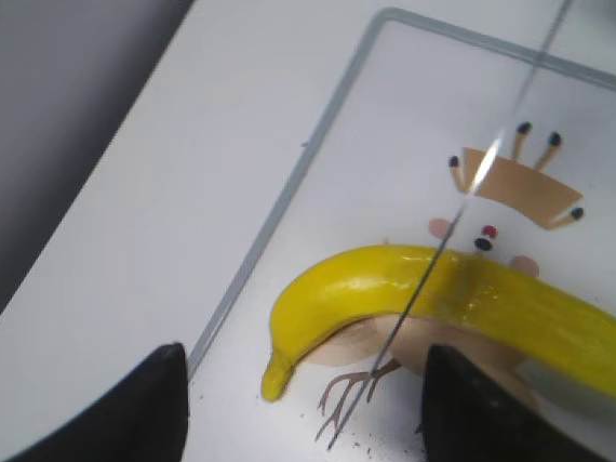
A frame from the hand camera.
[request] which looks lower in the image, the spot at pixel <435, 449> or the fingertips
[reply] the spot at pixel <435, 449>
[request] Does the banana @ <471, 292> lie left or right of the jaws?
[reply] right
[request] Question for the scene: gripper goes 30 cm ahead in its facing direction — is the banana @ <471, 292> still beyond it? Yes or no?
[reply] no
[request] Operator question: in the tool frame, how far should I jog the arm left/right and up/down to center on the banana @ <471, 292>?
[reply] right 7.6 cm, then down 3.0 cm
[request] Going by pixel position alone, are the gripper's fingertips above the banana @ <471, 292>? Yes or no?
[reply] no
